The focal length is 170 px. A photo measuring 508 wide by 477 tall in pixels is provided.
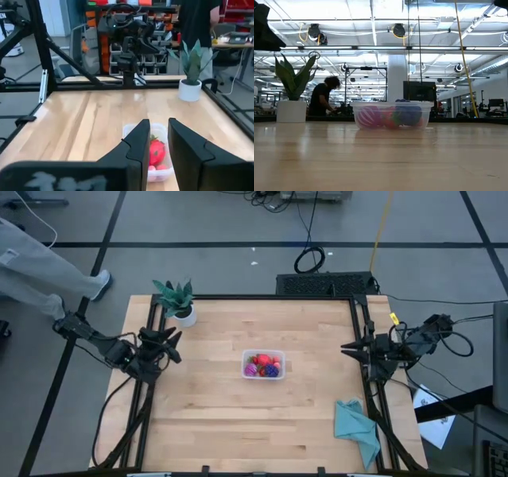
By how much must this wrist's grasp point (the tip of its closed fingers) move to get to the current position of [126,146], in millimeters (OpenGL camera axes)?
(-20, -1, 39)

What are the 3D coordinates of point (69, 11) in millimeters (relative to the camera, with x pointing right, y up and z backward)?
(-1664, 2454, -5125)

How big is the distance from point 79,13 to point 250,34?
4.575 metres

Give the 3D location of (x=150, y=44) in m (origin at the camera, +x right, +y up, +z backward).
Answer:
(0.091, 0.195, -0.647)

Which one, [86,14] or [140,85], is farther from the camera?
[86,14]

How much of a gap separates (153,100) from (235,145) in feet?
1.171

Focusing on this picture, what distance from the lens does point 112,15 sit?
626 millimetres

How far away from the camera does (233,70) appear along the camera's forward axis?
3359 mm

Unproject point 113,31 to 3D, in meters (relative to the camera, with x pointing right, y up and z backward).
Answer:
(-0.045, 0.230, -0.621)

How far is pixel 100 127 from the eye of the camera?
57.5cm

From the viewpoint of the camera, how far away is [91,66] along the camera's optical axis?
3.116 m

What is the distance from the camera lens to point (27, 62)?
414.9 centimetres

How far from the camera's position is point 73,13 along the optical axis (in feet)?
16.987

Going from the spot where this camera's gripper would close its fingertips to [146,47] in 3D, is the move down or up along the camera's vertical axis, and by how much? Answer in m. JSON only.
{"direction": "up", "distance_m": 0.192}

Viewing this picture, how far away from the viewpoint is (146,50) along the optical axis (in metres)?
0.619

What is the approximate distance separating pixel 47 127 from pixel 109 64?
2288mm

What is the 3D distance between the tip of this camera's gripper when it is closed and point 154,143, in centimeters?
34.6

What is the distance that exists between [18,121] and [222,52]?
3.177m

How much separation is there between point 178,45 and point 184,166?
2571 mm

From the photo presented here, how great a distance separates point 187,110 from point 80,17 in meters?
5.440

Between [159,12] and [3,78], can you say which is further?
[159,12]

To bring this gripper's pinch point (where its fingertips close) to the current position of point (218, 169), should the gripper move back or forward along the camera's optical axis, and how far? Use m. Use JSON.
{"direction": "back", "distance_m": 0.062}

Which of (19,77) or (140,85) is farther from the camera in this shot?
(19,77)

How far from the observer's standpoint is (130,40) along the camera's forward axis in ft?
1.995

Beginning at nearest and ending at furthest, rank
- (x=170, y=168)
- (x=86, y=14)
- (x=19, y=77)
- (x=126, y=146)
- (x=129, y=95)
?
(x=126, y=146)
(x=170, y=168)
(x=129, y=95)
(x=86, y=14)
(x=19, y=77)

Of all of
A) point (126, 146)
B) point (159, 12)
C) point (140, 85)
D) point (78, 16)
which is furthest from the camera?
point (78, 16)

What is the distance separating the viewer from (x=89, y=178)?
0.116ft
